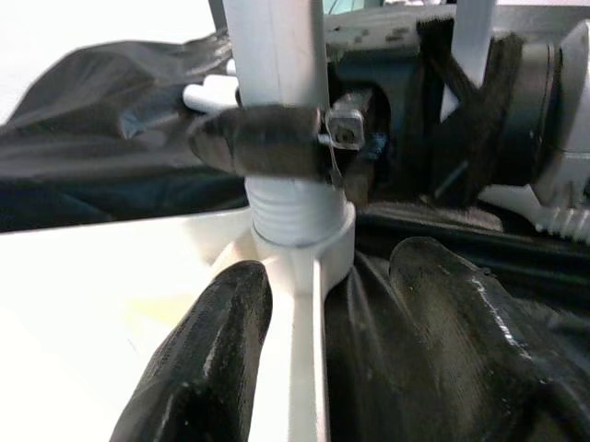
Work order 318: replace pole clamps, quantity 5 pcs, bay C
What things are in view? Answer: white pole, white panel, black sheeting, black fittings, gripper fingers
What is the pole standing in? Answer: a white round holder
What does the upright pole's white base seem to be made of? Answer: plastic
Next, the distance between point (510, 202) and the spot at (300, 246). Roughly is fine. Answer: 0.13 m
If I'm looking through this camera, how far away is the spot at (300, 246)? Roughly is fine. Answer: 0.17 m
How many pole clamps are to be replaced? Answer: 5 pcs
